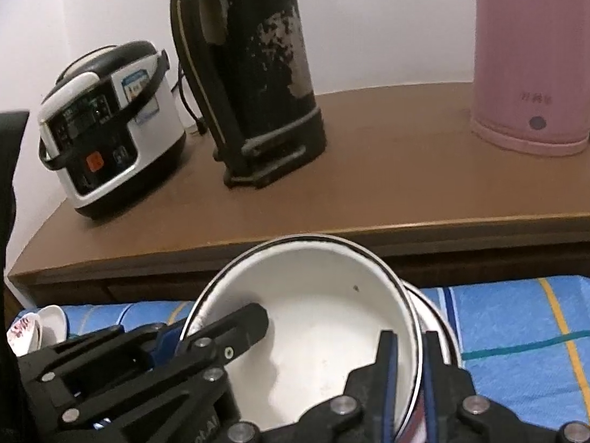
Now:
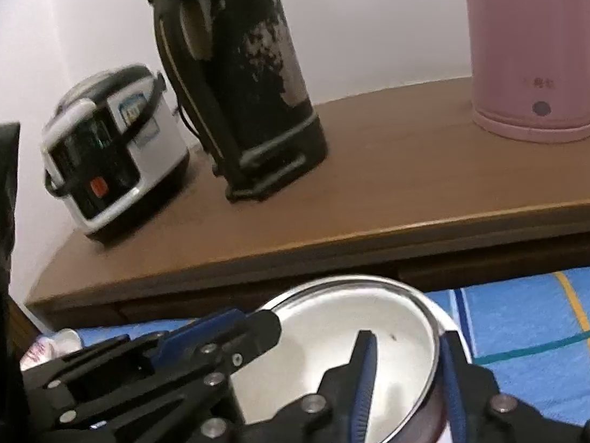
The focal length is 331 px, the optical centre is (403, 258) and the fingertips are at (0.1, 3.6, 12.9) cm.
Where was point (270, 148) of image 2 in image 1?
[272, 137]
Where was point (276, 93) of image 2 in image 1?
[284, 84]
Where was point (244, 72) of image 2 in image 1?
[255, 61]
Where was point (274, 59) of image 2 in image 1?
[286, 50]
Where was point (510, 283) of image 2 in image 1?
[498, 285]
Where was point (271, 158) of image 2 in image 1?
[272, 148]
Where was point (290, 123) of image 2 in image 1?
[295, 115]
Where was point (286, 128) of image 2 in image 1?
[290, 120]
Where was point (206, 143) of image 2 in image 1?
[210, 128]
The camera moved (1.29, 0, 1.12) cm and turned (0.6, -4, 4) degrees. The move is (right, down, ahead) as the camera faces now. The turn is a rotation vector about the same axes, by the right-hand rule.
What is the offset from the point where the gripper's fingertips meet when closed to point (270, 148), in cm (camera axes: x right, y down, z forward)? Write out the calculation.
Same point in image 1: (272, 137)
Lens distortion: noticeable, but triangulation still works here
Without the rotation = (272, 137) rotated by (-0.6, 4, -4) degrees = (291, 152)
Disparity in x = 291 − 270 = 21 px
Pixels from centre = 291 − 403 = -112 px
Depth = (focal length × move right − pixels from centre × move ahead) ÷ disparity = (331 × 1.29 − (-112) × 1.12) ÷ 21 = (426.99 − (-125.44)) ÷ 21 = 552.43 ÷ 21 = 26.3 cm
Right of the camera ≈ -11.8 cm
Down from the camera ≈ -9.7 cm
From the fingertips = (right, down, depth) − fingertips = (-11.8, -9.7, 26.3) − (0.1, 3.6, 12.9) = (-11.9, -13.3, 13.4) cm
Between the fingers? no
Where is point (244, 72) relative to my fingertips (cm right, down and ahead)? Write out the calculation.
Same point in image 1: (255, 61)
Lens distortion: noticeable, but triangulation still works here
Without the rotation = (255, 61) rotated by (-0.6, 4, -4) degrees = (270, 81)
Disparity in x = 270 − 244 = 26 px
Pixels from centre = 270 − 403 = -133 px
Depth = (focal length × move right − pixels from centre × move ahead) ÷ disparity = (331 × 1.29 − (-133) × 1.12) ÷ 26 = (426.99 − (-148.96)) ÷ 26 = 575.95 ÷ 26 = 22.2 cm
Right of the camera ≈ -13.4 cm
Down from the camera ≈ -15.6 cm
From the fingertips = (right, down, depth) − fingertips = (-13.4, -15.6, 22.2) − (0.1, 3.6, 12.9) = (-13.5, -19.2, 9.3) cm
Between the fingers? no
